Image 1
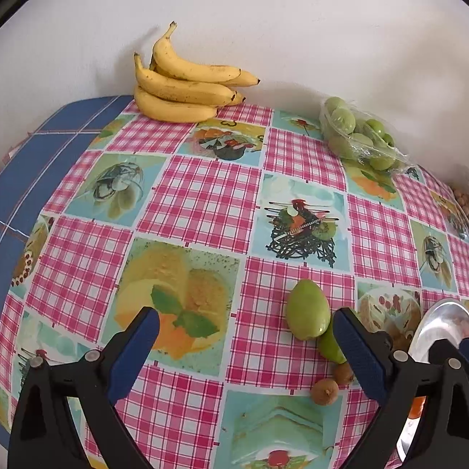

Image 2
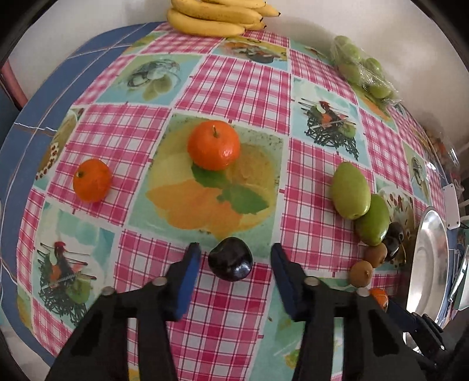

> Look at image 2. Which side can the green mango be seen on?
right
